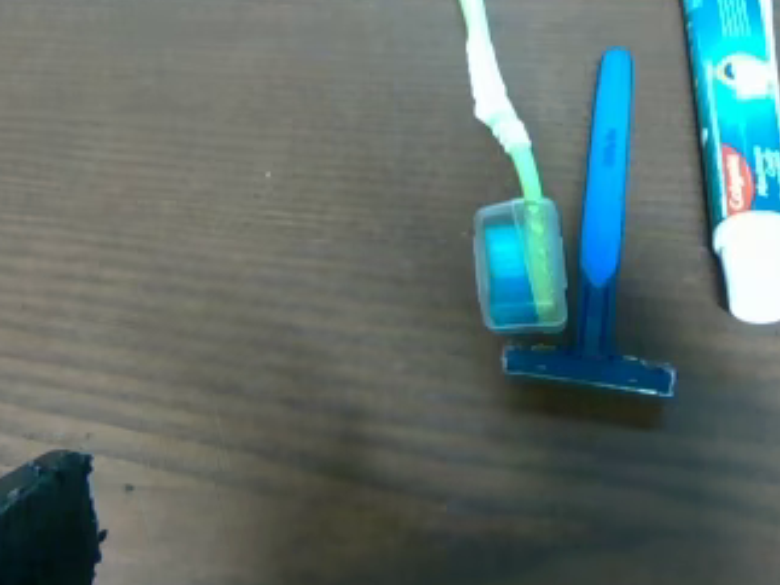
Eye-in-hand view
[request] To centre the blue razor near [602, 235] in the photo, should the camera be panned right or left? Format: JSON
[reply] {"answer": "right"}
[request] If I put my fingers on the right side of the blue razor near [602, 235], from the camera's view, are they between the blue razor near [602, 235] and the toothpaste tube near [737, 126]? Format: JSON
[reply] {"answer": "yes"}
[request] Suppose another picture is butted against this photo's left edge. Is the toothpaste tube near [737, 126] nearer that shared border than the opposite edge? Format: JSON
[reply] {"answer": "no"}
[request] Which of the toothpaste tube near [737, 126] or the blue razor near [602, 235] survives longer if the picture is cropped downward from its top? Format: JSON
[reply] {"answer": "the blue razor"}
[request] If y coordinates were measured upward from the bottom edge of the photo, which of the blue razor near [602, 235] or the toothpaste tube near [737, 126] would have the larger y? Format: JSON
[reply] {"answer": "the toothpaste tube"}
